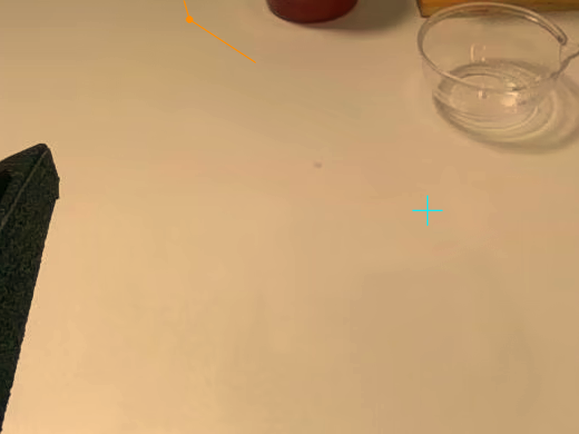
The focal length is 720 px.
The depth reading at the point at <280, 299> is 35.1 cm.
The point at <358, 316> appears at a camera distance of 34.3 cm.
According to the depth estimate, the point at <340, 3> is 50.9 cm from the camera.
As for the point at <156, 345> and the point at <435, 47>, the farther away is the point at <435, 47>.
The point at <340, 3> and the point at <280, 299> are 25.3 cm apart.
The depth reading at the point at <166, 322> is 34.6 cm.
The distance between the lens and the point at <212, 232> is 38.3 cm.
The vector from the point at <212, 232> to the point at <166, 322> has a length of 6.0 cm.
